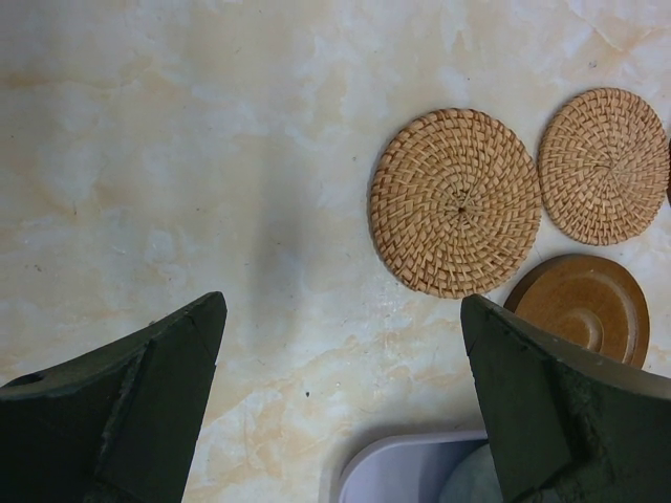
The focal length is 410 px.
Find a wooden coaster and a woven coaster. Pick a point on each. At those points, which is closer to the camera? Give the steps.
Wooden coaster: pixel (583, 299), depth: about 25.4 cm
Woven coaster: pixel (455, 193), depth: about 23.0 cm
Compare the depths: 23.0 < 25.4
Answer: woven coaster
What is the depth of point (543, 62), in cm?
24.0
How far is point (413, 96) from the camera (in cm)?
22.3
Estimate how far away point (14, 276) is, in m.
0.18
